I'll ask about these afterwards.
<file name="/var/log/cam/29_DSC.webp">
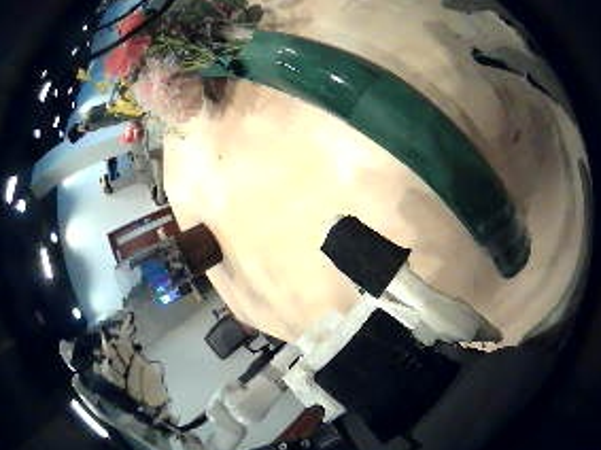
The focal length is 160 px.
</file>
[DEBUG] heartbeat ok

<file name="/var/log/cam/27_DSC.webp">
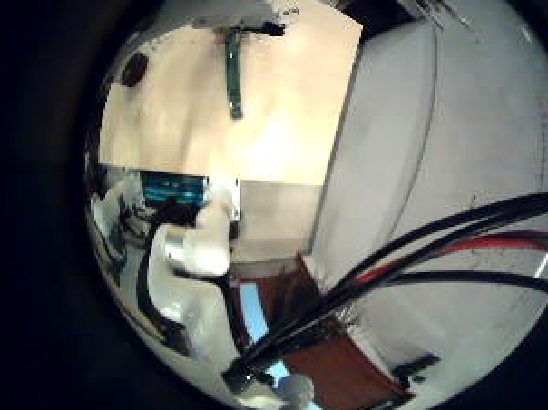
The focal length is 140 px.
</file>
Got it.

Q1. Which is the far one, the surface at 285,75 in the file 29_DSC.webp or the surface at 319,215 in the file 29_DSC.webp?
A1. Looks like the surface at 319,215 in the file 29_DSC.webp.

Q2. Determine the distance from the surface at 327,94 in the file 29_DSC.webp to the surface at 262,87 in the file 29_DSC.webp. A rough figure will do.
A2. Roughly 115 mm.

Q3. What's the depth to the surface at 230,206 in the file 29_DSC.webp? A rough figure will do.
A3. Roughly 253 mm from the viewpoint.

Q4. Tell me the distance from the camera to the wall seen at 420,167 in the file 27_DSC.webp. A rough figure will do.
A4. 367 mm, roughly.

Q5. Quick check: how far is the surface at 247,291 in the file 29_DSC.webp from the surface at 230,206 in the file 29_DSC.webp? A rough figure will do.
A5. The distance is about 242 mm.

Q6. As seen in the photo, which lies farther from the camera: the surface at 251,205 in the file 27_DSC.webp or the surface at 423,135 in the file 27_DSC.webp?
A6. The farther one is the surface at 251,205 in the file 27_DSC.webp.

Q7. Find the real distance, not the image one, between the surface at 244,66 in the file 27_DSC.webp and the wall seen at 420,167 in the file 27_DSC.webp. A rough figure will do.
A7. roughly 840 mm

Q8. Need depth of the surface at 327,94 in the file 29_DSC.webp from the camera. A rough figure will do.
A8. It's about 59 mm away.

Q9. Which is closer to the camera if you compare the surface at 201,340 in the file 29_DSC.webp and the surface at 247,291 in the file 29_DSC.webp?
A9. It's the surface at 247,291 in the file 29_DSC.webp.

